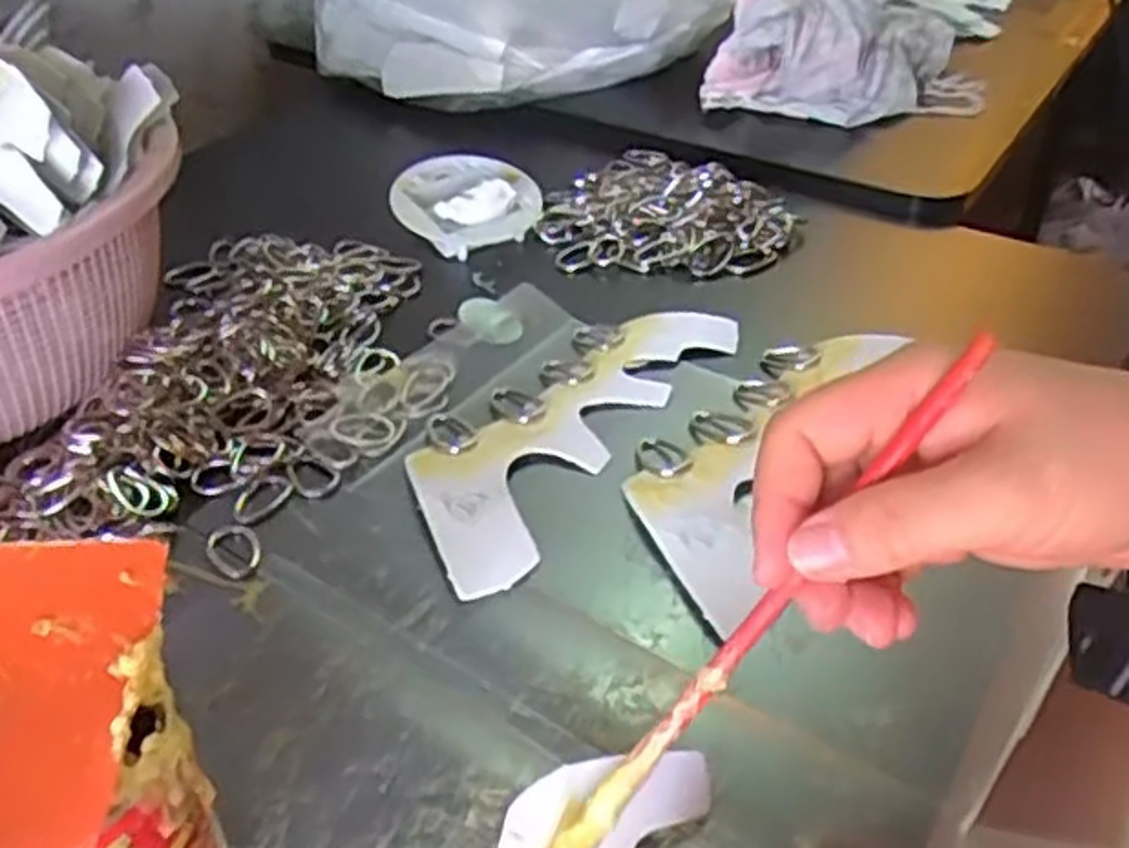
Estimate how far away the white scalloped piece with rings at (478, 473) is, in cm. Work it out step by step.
Edges: (425, 525), (739, 333)
True size ≈ 16.6 cm
Size in the image = √((739 - 425)² + (525 - 333)²) = 368 px
Focal length ≈ 1050 px
Depth = focal length · true size / size in the image = 1050 · 16.6 / 368 = 47.4 cm
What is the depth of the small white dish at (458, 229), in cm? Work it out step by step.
Edges: (389, 206), (543, 206)
True size ≈ 9.1 cm
Size in the image = 543 - 389 = 154 px
Depth = focal length · true size / size in the image = 1050 · 9.1 / 154 = 62.0 cm
